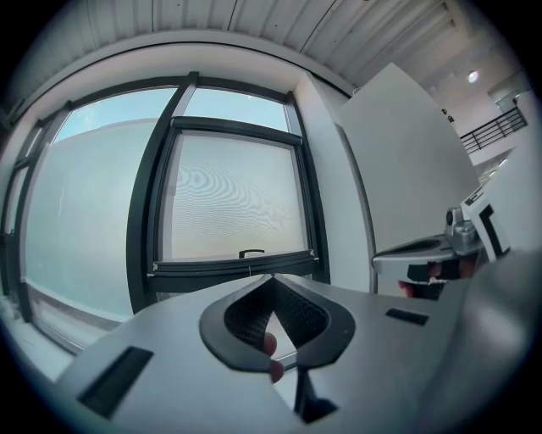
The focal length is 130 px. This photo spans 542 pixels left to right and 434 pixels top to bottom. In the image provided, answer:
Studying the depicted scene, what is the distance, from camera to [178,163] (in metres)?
0.585

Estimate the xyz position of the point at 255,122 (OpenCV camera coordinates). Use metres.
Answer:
(-0.122, -0.705, 0.847)

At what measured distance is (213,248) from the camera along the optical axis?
57.8 cm

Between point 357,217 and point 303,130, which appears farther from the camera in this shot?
point 303,130

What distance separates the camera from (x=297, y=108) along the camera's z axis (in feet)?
2.986

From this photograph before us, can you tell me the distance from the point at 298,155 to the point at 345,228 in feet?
1.830

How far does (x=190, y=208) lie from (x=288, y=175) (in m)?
0.630

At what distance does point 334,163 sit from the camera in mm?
623

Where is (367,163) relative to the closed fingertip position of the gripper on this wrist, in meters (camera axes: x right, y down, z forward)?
(0.391, -0.268, 0.326)

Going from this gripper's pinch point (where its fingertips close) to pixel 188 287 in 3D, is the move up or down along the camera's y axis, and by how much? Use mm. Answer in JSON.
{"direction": "down", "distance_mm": 253}

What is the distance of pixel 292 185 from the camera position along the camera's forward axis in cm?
83.7

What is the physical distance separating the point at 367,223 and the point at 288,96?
1320 millimetres

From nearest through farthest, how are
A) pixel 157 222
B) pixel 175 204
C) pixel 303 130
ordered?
pixel 157 222 < pixel 175 204 < pixel 303 130

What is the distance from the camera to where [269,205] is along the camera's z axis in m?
0.740

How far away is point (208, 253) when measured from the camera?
1.852 ft

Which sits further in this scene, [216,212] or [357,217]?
[216,212]

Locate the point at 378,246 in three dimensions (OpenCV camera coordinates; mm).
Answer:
(408, 120, 400)

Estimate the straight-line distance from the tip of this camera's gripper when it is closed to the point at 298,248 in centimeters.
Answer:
67.8

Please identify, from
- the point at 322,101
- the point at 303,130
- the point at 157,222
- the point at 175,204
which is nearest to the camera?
the point at 157,222

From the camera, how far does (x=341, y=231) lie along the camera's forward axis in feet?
1.944

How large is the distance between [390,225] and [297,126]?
919mm

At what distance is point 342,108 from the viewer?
0.514 m

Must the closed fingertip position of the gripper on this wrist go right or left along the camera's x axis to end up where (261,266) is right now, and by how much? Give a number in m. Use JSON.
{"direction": "left", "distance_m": 0.056}

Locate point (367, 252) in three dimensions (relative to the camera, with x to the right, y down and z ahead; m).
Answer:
(0.401, 0.155, 0.448)

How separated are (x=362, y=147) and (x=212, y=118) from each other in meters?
0.824

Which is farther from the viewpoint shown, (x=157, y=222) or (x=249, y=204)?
(x=249, y=204)

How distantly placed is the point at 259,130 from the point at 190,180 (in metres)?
0.505
